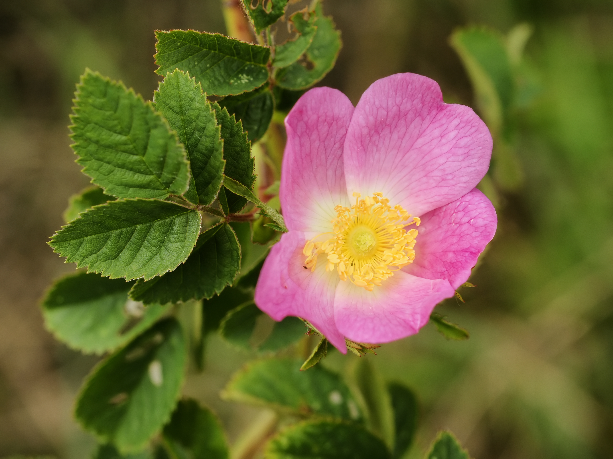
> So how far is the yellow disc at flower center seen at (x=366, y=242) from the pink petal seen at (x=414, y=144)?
2.1 centimeters
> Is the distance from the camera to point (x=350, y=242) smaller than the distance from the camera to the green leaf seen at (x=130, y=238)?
no
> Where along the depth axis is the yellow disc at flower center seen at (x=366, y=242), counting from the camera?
13.0 centimeters
